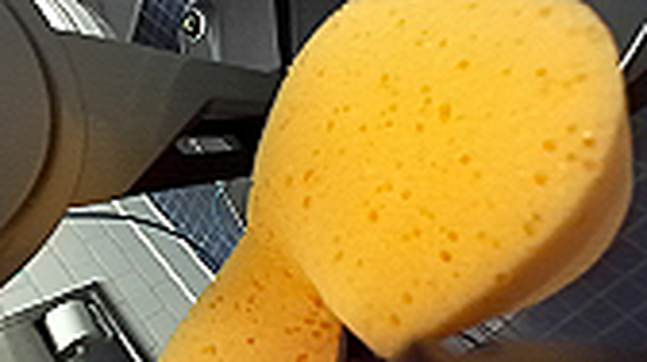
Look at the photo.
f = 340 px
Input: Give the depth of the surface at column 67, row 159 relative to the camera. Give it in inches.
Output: 4.1 in
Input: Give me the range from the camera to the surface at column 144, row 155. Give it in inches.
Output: 6.1 in
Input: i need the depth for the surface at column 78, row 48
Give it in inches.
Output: 5.5 in
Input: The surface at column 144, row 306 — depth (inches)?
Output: 45.5 in
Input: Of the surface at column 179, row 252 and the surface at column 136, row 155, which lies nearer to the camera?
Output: The surface at column 136, row 155
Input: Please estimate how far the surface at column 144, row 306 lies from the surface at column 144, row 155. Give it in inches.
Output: 47.4 in
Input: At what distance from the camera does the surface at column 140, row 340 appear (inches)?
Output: 42.8 in
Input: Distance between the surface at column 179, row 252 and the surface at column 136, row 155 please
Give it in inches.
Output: 41.4 in
